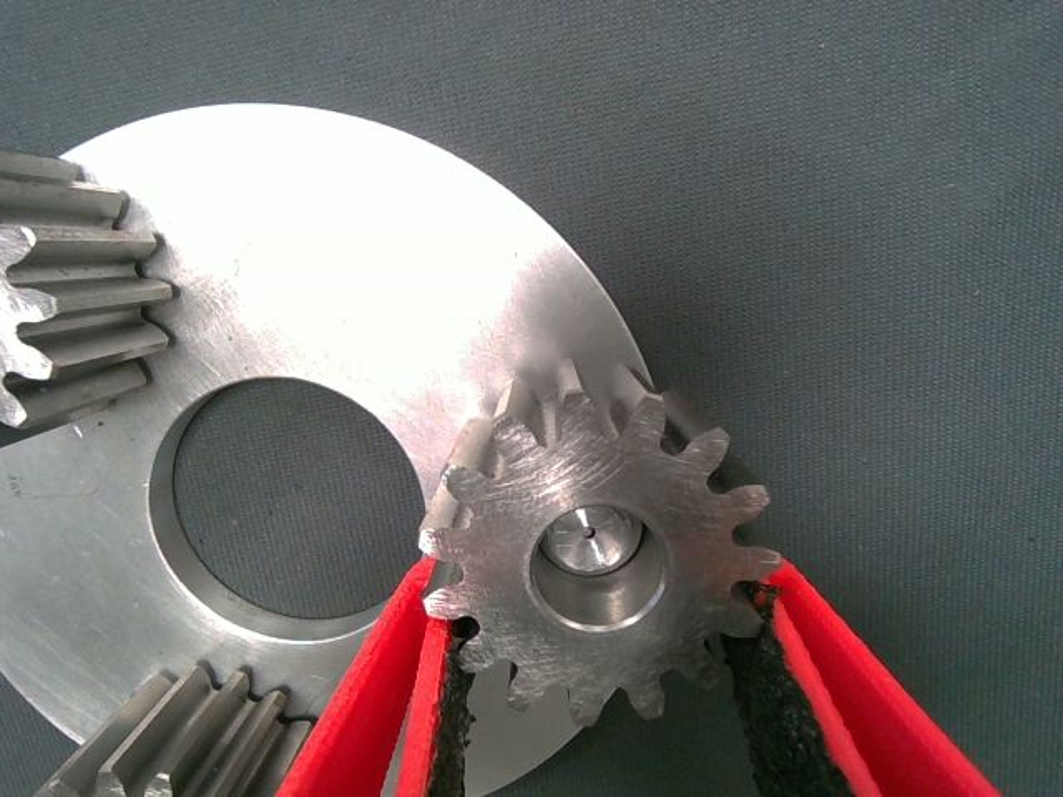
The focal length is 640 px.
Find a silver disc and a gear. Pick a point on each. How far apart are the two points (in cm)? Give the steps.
Silver disc: pixel (341, 256), depth: about 10.2 cm
Gear: pixel (595, 606), depth: about 7.8 cm
Difference in the image plane: about 6.2 cm
Depth difference = 10.2 - 7.8 = 2.4 cm
Straight-line distance = sqrt(difference in the image plane^2 + depth difference^2) = sqrt(6.2^2 + 2.4^2) = 6.6 cm
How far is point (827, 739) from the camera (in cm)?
6.3
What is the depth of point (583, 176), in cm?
10.5
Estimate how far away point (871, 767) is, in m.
0.064
